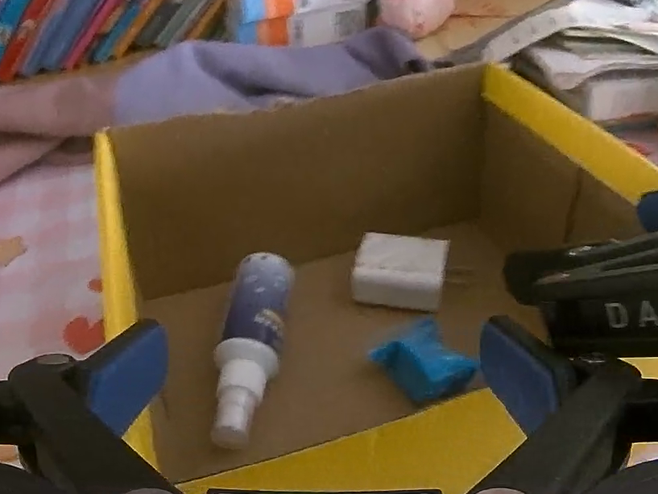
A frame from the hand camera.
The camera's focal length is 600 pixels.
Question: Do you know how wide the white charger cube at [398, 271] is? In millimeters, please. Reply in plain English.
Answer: A gripper closing on the white charger cube at [398, 271] needs an opening of about 51 mm.

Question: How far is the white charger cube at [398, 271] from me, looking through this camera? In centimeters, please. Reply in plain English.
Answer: The camera sees the white charger cube at [398, 271] at a depth of 32.8 cm.

